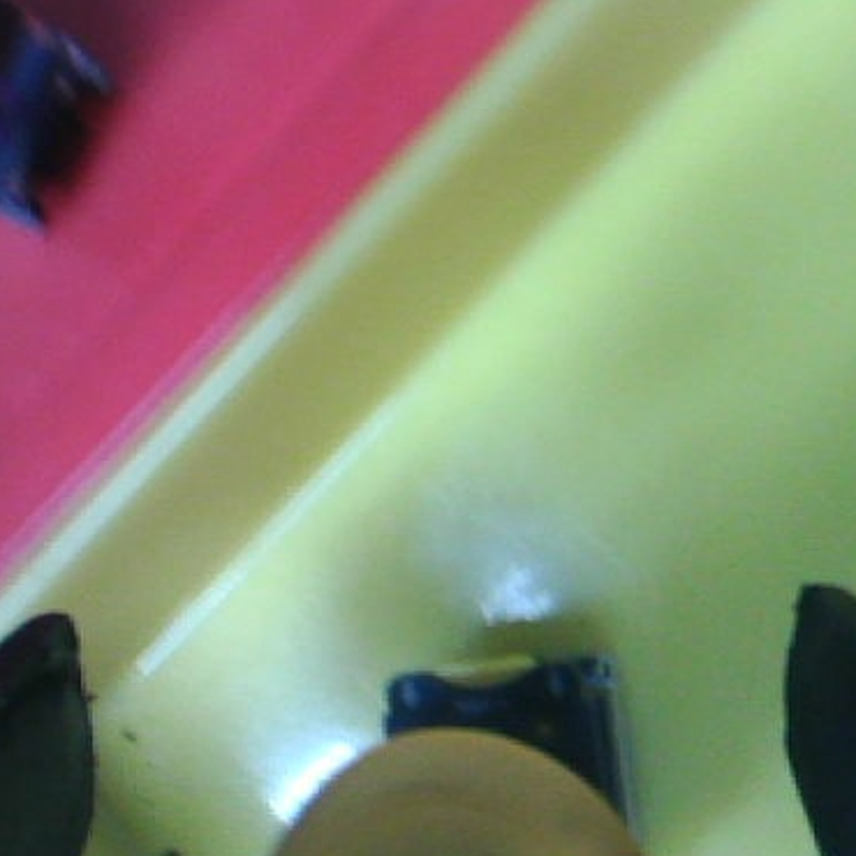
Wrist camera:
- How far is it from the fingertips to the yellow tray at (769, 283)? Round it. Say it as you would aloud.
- Nine centimetres
